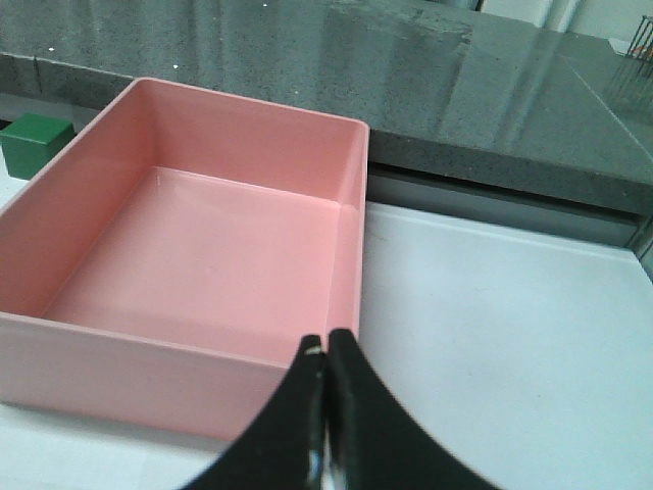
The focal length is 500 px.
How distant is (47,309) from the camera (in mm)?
389

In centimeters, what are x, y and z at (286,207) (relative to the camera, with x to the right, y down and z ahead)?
(-4.1, -2.8, 55.1)

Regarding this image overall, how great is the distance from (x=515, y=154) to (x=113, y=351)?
0.447 m

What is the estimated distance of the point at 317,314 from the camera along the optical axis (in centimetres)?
43.9

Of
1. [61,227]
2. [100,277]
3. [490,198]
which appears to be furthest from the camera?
[490,198]

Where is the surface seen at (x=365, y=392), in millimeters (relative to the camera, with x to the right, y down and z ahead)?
(7, 27, 85)

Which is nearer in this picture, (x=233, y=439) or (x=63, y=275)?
(x=233, y=439)

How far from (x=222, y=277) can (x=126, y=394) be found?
160 millimetres

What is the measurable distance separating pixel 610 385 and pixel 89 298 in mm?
448

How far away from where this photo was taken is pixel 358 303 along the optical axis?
1.034 ft

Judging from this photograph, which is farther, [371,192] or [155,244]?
[371,192]

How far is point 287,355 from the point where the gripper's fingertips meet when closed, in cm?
29.2

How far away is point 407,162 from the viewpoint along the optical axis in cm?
55.5

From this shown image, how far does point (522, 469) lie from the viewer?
0.366m

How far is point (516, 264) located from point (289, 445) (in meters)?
0.529

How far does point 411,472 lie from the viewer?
0.063 meters

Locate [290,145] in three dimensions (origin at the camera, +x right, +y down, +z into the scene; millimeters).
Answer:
(-35, -94, 538)

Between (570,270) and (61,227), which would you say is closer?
(61,227)

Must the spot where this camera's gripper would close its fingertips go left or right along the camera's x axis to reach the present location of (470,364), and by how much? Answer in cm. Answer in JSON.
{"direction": "right", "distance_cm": 12.3}

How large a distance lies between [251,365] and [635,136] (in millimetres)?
616

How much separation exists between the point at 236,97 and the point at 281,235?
0.147 metres

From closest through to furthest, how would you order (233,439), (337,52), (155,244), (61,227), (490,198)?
(233,439) → (61,227) → (155,244) → (490,198) → (337,52)

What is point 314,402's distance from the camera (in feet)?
0.273

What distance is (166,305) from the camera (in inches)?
16.40

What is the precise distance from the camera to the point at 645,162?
59.2cm

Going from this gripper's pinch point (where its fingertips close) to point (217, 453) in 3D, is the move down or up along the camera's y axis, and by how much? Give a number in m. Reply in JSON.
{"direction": "down", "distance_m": 0.114}

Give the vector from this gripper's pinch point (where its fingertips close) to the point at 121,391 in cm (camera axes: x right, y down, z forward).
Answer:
(-12.4, 6.3, 18.8)
